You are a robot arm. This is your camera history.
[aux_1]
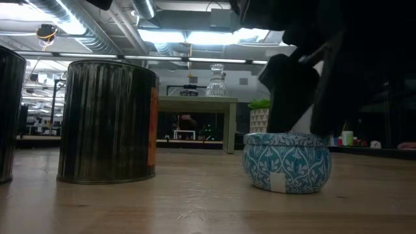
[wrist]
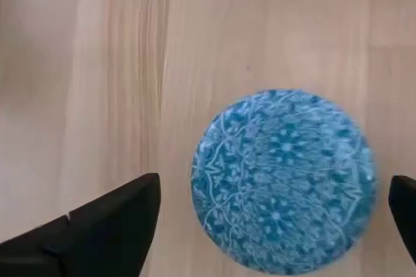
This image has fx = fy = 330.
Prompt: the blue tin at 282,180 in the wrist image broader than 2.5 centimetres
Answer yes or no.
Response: Yes.

